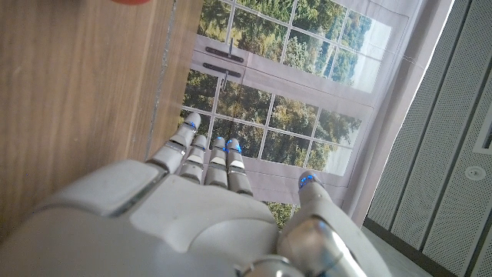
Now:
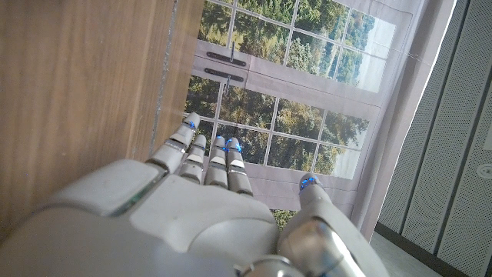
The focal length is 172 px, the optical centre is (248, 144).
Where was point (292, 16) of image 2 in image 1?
[290, 15]
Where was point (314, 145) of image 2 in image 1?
[308, 141]
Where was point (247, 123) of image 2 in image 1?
[243, 118]
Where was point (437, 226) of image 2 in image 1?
[424, 224]
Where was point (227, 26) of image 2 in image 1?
[227, 22]
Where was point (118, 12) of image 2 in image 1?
[122, 17]
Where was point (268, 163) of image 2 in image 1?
[262, 157]
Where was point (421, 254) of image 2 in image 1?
[407, 250]
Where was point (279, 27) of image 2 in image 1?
[277, 25]
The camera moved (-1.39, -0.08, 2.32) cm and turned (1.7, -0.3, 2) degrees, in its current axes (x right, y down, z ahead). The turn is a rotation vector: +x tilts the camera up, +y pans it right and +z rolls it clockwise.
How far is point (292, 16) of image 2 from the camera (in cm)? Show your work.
In image 1: (290, 15)
Lens distortion: small, but non-square pixels can throw off triangulation
Estimated depth ~ 57.0 cm
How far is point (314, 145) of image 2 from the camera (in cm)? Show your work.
In image 1: (308, 141)
Lens distortion: small
Corrected for the turn = (308, 141) rotated by (-1.7, 0.3, -2) degrees = (309, 144)
Disparity in x = 309 - 314 = -5 px, too small to triangulate
Estimated depth ~ 65.9 cm
